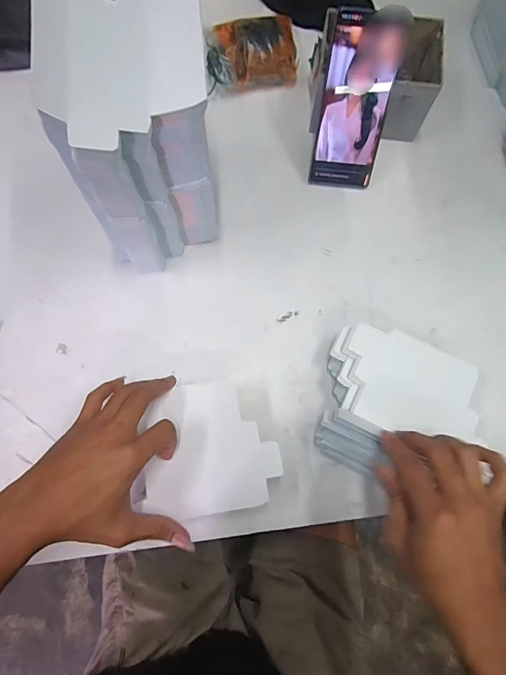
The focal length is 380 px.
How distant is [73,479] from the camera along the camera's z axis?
29.2 centimetres

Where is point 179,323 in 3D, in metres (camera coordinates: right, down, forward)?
(-0.087, -0.015, 0.455)

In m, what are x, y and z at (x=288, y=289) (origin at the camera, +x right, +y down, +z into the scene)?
(0.042, -0.056, 0.471)

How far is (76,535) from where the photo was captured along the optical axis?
0.28 metres

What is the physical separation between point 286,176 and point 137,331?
0.910 feet

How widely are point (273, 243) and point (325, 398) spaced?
201 mm

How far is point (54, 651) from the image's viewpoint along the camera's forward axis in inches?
36.14

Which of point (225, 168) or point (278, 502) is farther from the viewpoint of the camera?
point (225, 168)

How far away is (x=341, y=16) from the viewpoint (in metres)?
0.43

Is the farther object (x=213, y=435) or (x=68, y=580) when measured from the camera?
(x=68, y=580)

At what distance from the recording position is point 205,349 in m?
0.45

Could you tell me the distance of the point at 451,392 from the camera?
1.310 feet

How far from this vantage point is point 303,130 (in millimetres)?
540

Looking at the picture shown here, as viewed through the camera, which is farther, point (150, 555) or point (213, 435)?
point (150, 555)

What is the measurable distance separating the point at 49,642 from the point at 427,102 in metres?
1.37

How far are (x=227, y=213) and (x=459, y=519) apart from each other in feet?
1.33

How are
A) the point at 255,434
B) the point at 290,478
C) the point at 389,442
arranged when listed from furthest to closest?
the point at 290,478, the point at 255,434, the point at 389,442

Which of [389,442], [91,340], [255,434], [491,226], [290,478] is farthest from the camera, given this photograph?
[491,226]

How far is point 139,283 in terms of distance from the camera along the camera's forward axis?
0.47 m

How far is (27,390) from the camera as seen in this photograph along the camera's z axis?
433 mm

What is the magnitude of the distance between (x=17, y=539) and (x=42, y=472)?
0.162 ft

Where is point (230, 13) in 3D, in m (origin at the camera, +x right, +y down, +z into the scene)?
(-0.034, -0.462, 0.589)

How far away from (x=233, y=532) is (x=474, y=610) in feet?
0.72
